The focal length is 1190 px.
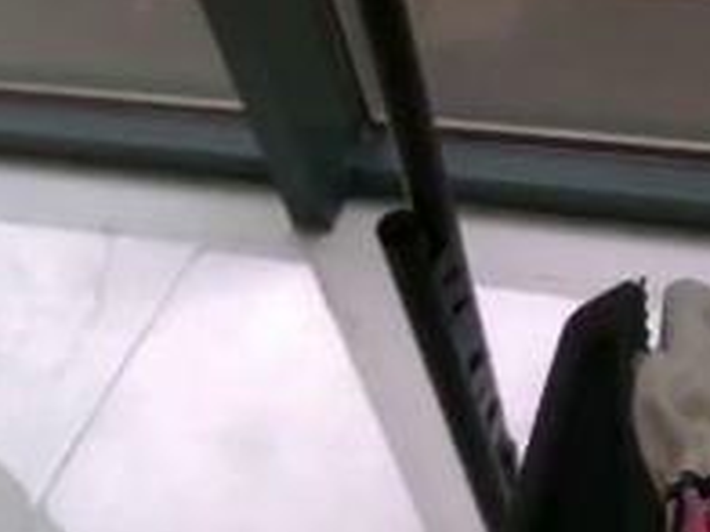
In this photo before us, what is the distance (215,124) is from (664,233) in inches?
25.77

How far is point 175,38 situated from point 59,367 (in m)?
0.464

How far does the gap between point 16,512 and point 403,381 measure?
470 mm

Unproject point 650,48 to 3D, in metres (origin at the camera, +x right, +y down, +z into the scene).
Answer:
(0.353, -0.261, 1.397)

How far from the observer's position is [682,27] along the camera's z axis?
1.353 meters

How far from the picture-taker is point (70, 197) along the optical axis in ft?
5.949

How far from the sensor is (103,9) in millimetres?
1661

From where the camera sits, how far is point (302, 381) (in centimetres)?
148.9

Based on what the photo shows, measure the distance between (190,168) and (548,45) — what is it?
0.572m

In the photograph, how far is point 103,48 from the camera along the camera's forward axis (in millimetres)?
1717

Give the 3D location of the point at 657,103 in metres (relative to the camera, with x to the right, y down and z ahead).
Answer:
(0.379, -0.205, 1.457)

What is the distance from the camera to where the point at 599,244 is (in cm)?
153.5

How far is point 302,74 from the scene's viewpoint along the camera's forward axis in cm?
153.5

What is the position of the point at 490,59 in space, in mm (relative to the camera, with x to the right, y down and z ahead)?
(173, -259, 1500)

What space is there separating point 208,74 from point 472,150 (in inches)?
14.97

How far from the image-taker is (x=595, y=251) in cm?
153.2

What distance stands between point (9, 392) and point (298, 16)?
0.595 meters

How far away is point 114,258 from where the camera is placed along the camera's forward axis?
1.699 metres
